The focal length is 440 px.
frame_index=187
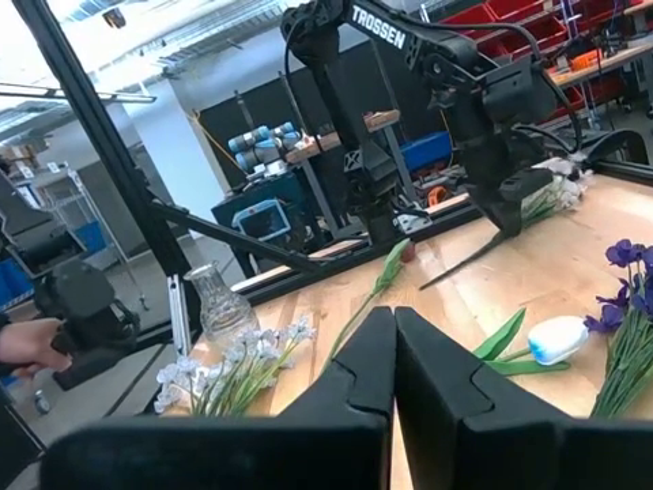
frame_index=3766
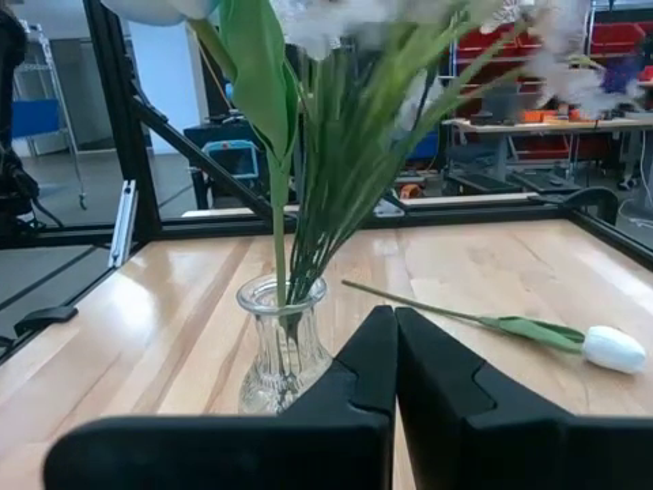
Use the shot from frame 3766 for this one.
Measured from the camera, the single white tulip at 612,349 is 35.1 centimetres away.
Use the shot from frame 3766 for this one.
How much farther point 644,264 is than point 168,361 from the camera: 10.7 centimetres.
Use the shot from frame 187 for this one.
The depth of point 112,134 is 73.2 centimetres.
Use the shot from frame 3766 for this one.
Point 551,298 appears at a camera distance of 47.9 centimetres.
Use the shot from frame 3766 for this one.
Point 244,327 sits 47.5 centimetres from the camera.
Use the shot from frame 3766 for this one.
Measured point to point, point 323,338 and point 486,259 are 28.2 centimetres apart.
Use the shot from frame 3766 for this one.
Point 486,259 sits 59.6 centimetres from the camera.
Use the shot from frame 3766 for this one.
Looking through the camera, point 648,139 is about 319.4 centimetres away.
